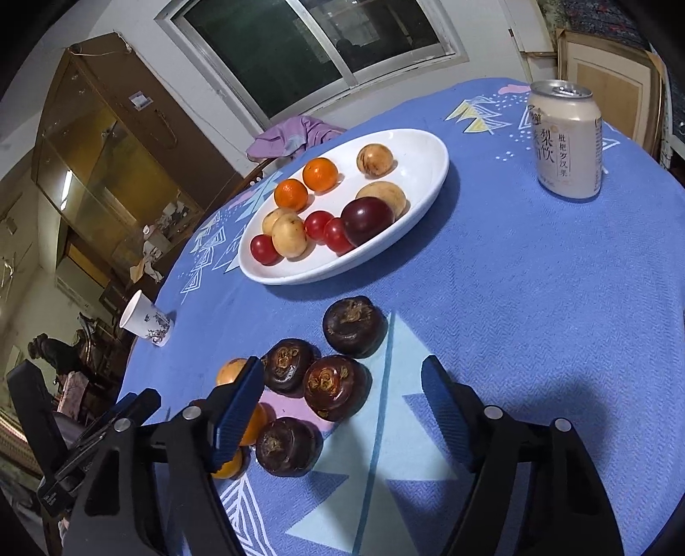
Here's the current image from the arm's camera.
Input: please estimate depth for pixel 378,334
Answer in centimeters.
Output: 17.1 centimeters
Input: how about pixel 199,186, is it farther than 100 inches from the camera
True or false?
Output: False
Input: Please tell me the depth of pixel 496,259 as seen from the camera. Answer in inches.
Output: 6.3 inches
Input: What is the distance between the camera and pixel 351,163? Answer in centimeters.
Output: 33.3 centimeters
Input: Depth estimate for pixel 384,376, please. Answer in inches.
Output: 6.2 inches
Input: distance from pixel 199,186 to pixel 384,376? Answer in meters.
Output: 1.317 meters
